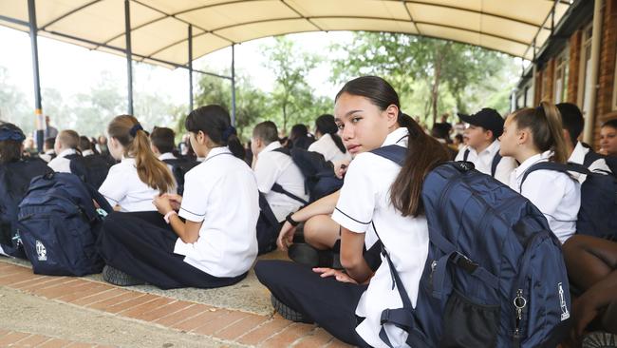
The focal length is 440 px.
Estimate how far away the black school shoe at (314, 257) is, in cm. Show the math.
Edge pixels: (287, 252), (339, 259)
Real size across the view ≈ 34.8 cm
Size in the image = sqrt((339 - 287)^2 + (259 - 252)^2) = 52 px
Distance from the camera = focal length * real size / size in the image = 440 * 34.8 / 52 = 294.5 cm
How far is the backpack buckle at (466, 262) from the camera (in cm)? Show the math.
Edge pixels: (453, 253), (476, 270)
Real size across the view ≈ 9.6 cm
Size in the image = sqrt((476 - 453)^2 + (270 - 253)^2) = 29 px
Distance from the camera = focal length * real size / size in the image = 440 * 9.6 / 29 = 145.7 cm
